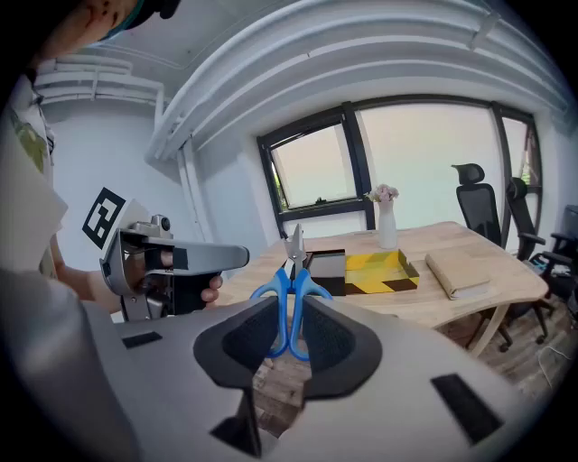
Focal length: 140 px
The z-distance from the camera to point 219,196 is 55.6 inches.
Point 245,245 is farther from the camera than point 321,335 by 53.6 inches.
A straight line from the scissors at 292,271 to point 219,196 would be 62.0 inches long.
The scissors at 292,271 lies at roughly 5.1 inches from the camera.
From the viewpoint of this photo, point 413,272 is 13.9 inches away.
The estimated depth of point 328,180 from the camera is 53.4 inches.
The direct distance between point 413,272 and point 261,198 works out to 49.7 inches.
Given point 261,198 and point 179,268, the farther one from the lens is point 261,198.
